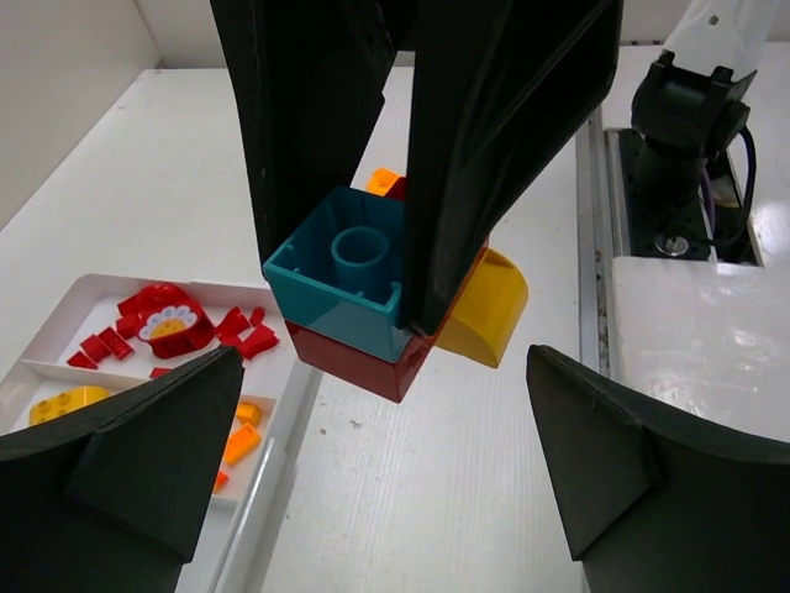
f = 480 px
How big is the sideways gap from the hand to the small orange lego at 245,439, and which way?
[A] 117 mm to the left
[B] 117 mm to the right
A
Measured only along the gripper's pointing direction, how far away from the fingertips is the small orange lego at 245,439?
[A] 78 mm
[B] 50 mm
A
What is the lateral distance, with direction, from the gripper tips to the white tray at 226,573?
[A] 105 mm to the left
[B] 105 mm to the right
A
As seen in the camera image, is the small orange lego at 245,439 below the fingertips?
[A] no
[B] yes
B
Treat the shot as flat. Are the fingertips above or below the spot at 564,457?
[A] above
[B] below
A
